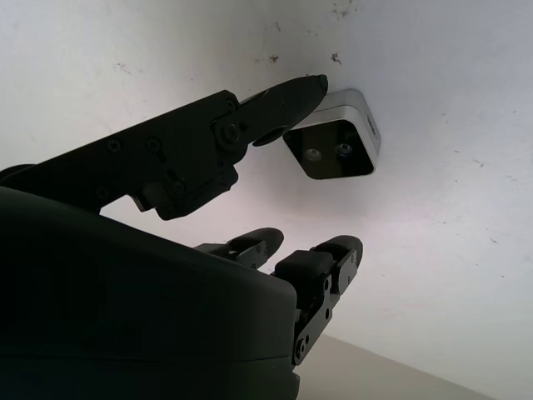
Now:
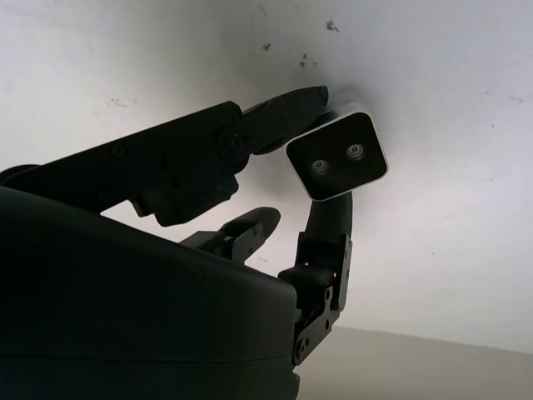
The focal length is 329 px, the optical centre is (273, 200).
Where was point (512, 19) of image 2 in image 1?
[488, 97]
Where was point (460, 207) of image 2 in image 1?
[416, 241]
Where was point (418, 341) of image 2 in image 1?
[355, 350]
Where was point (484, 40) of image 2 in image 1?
[462, 107]
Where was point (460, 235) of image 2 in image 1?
[411, 265]
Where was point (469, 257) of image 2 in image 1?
[415, 286]
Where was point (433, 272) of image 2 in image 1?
[381, 292]
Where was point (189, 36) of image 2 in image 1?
[205, 29]
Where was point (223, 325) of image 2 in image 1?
on the gripper
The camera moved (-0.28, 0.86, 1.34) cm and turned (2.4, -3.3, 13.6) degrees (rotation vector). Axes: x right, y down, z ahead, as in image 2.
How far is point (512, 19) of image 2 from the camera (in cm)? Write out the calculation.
Same point in image 1: (488, 97)
Lens distortion: small
Corrected for the turn = (488, 97) rotated by (-2.4, 3.3, -13.6) degrees = (482, 58)
Disparity in y = 58 − 19 = 39 px
Pixels from centre = 58 − 200 = -142 px
Depth = (focal length × move down − pixels from centre × move ahead) / disparity = (329 × 0.86 − (-142) × 1.34) / 39 = (282.94 − (-190.28)) / 39 = 473.22 / 39 = 12.1 cm
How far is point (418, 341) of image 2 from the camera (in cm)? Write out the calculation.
Same point in image 1: (355, 350)
Lens distortion: small
Corrected for the turn = (355, 350) rotated by (-2.4, 3.3, -13.6) degrees = (413, 343)
Disparity in x = 413 − 418 = -5 px, too small to triangulate
Depth ≈ 58.9 cm
